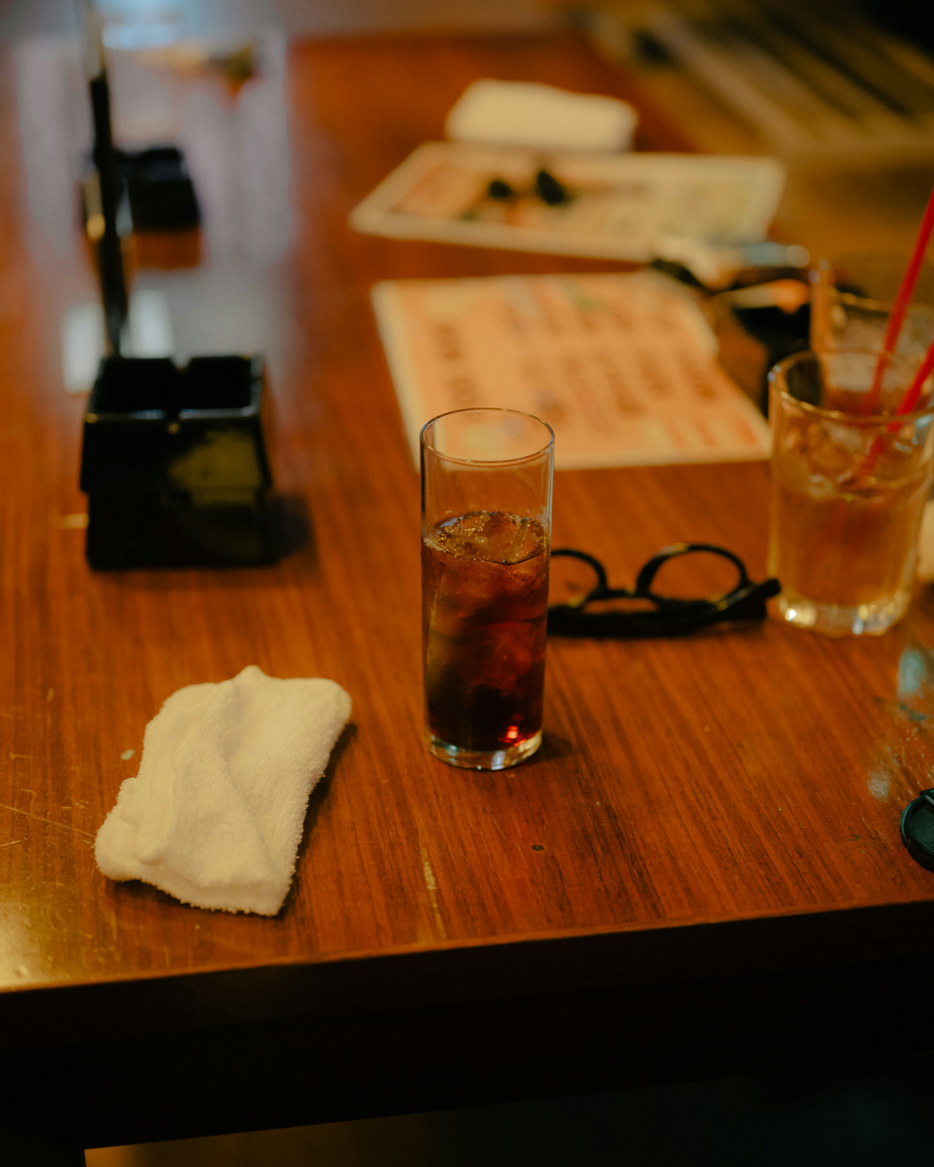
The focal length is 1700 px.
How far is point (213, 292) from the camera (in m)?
1.12
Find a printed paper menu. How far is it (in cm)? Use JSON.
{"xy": [569, 364], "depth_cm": 102.8}
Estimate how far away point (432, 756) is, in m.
0.69
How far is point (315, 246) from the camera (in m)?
1.21
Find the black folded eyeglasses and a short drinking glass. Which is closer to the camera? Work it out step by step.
Black folded eyeglasses: at (664, 606), depth: about 76.1 cm
Short drinking glass: at (485, 585), depth: about 65.6 cm
Comparison: 65.6 < 76.1
Closer to the camera: short drinking glass
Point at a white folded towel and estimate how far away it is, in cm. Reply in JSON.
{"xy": [225, 791], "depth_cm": 63.9}
